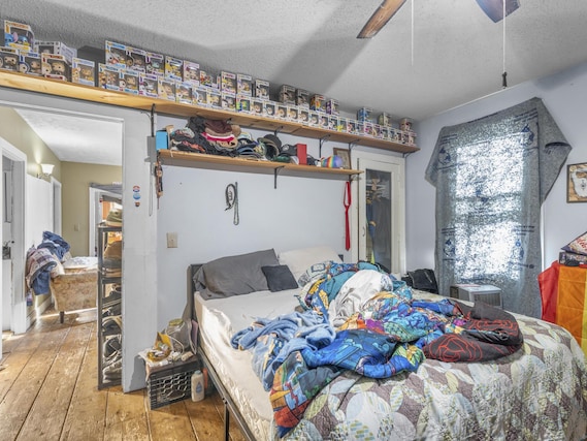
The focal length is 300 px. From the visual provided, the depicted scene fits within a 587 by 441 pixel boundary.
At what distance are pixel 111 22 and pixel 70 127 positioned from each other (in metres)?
2.64

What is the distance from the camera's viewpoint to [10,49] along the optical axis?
190 cm

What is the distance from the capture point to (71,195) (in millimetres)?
5782

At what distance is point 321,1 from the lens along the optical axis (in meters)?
1.76

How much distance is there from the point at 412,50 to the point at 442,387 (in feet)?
7.35

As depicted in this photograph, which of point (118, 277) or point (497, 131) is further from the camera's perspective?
point (497, 131)

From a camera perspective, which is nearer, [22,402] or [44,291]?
[22,402]

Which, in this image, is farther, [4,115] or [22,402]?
[4,115]

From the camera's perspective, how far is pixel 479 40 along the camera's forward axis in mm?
2108

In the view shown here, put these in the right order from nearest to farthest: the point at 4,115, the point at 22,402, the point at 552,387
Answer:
the point at 552,387, the point at 22,402, the point at 4,115

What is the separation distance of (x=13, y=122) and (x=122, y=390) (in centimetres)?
320

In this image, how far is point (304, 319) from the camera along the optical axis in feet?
4.93

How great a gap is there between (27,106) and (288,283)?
87.5 inches

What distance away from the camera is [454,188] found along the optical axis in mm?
3258

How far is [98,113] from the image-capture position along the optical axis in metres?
2.30

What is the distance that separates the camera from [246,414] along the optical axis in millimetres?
1283

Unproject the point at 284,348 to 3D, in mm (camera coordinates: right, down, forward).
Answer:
(-34, 495, 1173)

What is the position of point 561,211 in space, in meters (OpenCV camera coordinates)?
(2.30, -0.08, 2.48)

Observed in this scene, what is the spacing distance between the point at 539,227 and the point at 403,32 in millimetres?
2045

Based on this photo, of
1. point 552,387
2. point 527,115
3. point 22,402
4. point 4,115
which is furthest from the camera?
point 4,115

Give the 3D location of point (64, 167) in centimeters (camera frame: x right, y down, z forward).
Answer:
(-424, -98, 580)

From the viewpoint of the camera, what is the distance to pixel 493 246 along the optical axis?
9.49 feet

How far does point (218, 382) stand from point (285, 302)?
0.65 metres
